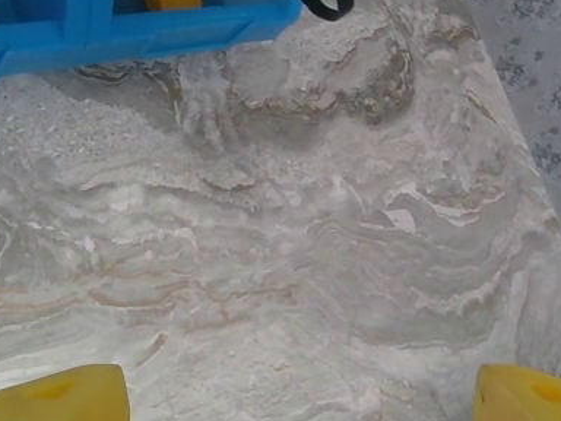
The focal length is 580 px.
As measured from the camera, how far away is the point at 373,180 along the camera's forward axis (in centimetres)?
47.3

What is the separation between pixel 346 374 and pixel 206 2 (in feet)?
0.950

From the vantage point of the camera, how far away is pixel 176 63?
1.293 feet

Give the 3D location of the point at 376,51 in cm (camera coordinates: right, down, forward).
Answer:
(8.7, -14.5, 51.4)

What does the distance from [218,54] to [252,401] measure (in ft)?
0.788

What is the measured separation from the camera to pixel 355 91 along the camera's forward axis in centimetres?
48.6

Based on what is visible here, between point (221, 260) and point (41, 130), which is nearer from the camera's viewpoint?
point (41, 130)

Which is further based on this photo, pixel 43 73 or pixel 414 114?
pixel 414 114

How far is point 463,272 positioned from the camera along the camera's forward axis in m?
0.508

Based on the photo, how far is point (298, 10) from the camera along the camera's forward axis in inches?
15.07

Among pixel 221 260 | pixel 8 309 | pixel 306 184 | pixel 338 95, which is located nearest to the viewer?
pixel 8 309

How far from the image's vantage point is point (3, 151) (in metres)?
0.319

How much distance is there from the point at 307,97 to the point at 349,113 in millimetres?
43

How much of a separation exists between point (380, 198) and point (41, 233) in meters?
0.264

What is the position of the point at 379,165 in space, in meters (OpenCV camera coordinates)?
(0.083, -0.038, 0.480)

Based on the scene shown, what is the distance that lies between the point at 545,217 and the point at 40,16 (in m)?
0.517

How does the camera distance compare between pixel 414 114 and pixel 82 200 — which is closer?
pixel 82 200

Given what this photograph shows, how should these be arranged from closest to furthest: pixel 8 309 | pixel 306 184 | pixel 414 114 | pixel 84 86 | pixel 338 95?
1. pixel 8 309
2. pixel 84 86
3. pixel 306 184
4. pixel 338 95
5. pixel 414 114

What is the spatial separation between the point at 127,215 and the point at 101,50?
9.9cm

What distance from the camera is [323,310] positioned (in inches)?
16.35

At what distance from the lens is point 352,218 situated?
45.1 centimetres

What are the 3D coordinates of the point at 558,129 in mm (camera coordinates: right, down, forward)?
(327, -95, 661)

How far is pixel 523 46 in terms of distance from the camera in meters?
0.664
